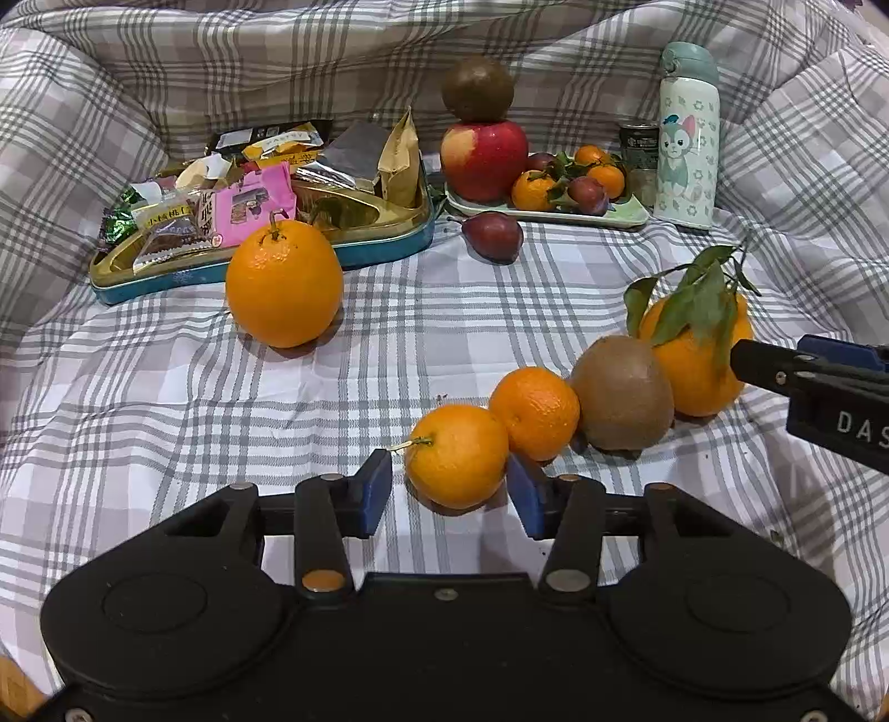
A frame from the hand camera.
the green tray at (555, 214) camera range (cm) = 31
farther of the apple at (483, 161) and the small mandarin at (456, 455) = apple
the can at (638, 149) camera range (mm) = 360
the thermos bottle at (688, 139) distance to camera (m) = 0.30
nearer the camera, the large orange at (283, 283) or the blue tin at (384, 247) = large orange
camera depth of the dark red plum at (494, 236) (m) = 0.28
